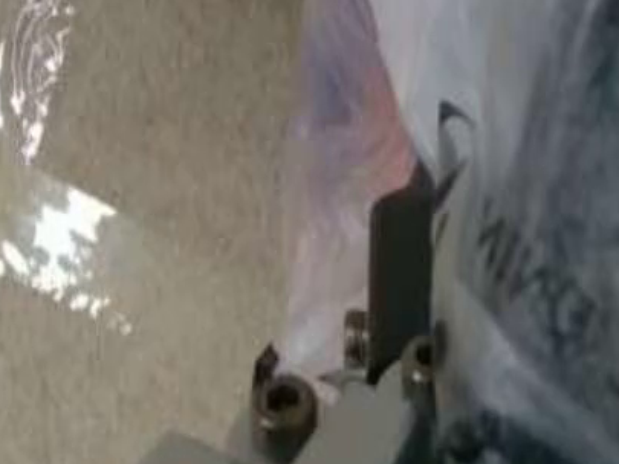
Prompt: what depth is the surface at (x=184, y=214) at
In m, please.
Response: Roughly 0.355 m

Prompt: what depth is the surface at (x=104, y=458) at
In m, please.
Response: Roughly 0.372 m

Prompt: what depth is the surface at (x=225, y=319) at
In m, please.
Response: Roughly 0.360 m

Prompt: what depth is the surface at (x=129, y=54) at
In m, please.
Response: Roughly 0.347 m

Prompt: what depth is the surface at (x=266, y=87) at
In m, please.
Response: Roughly 0.344 m

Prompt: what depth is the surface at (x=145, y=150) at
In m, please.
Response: Roughly 0.352 m

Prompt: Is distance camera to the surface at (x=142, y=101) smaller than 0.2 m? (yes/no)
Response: No

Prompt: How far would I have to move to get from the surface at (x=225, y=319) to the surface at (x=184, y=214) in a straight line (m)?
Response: Roughly 0.042 m

